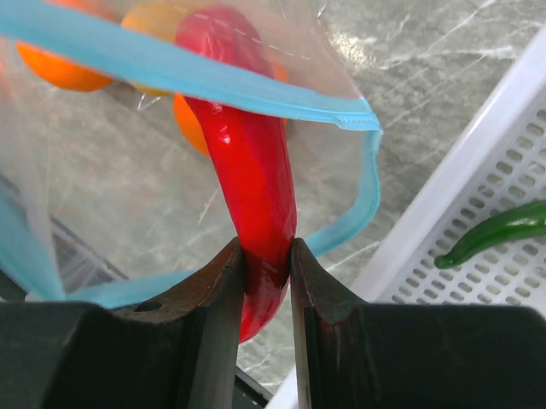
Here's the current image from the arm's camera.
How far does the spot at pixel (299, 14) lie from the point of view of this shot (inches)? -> It's roughly 9.5 in from the lens.
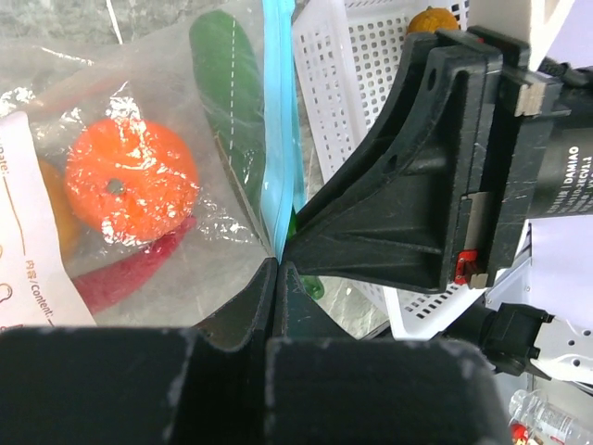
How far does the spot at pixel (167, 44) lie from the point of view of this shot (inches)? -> It's roughly 10.8 in from the lens.
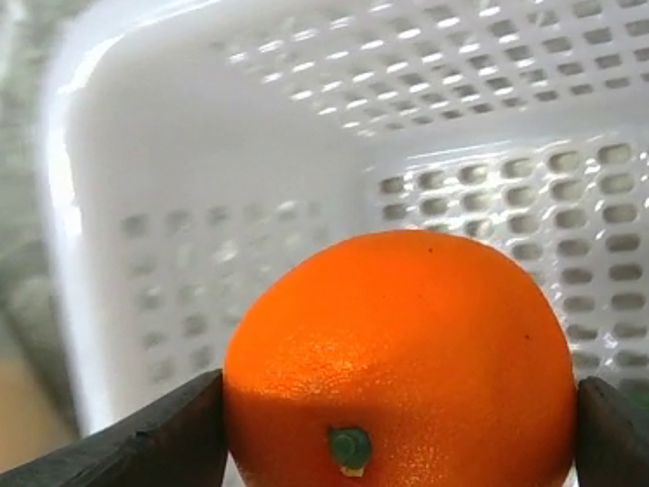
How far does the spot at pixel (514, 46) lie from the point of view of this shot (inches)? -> It's roughly 6.9 in from the lens.
